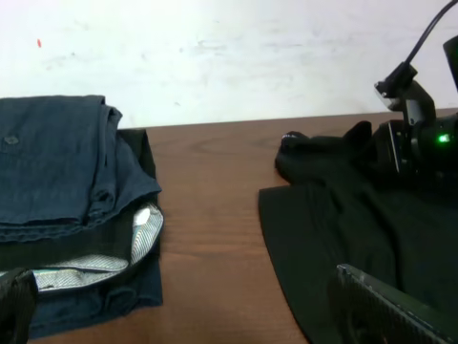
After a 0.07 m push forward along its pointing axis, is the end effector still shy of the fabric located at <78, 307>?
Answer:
yes
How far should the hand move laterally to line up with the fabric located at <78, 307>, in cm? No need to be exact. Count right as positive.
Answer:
-9
